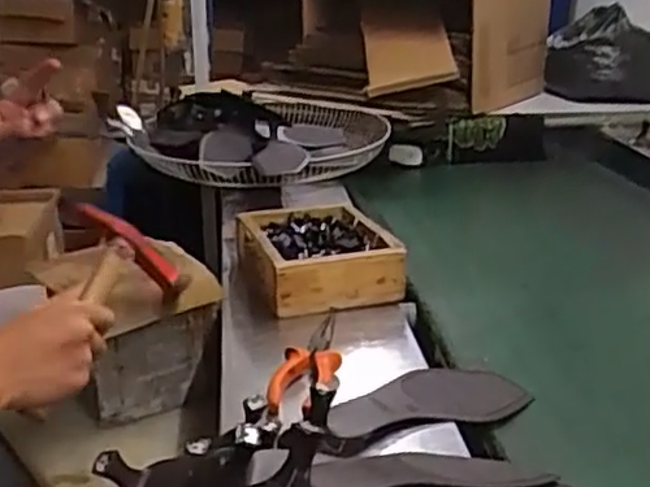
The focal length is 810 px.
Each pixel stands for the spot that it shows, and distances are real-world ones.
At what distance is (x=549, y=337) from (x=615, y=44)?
1199 millimetres

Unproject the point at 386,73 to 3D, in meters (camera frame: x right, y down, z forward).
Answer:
(0.122, -0.337, 1.604)

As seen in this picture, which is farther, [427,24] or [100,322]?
[427,24]

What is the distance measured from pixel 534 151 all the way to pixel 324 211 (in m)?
0.87

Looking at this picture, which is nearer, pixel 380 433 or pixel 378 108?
pixel 380 433

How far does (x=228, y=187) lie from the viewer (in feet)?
4.05

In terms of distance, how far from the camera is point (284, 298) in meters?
0.85

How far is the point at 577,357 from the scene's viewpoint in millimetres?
806

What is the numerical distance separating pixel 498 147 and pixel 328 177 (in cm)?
56.3

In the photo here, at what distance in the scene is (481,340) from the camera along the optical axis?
2.776 ft

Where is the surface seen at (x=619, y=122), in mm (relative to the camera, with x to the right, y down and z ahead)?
(612, -251, 1679)

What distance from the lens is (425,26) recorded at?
1.72 m

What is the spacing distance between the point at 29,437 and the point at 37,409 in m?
0.17

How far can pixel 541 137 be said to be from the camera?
5.692 ft

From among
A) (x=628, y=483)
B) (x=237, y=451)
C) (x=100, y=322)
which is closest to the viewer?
(x=237, y=451)

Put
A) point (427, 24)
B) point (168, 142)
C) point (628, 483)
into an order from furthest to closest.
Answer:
point (427, 24) → point (168, 142) → point (628, 483)

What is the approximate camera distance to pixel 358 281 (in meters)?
0.87

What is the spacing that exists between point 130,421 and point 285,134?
2.142ft

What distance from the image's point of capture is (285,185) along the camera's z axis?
49.18 inches

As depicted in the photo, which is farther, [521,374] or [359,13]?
[359,13]

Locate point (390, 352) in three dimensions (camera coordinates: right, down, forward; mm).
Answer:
(67, 112, 824)

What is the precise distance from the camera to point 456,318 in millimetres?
909

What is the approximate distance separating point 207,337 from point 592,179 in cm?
85.8
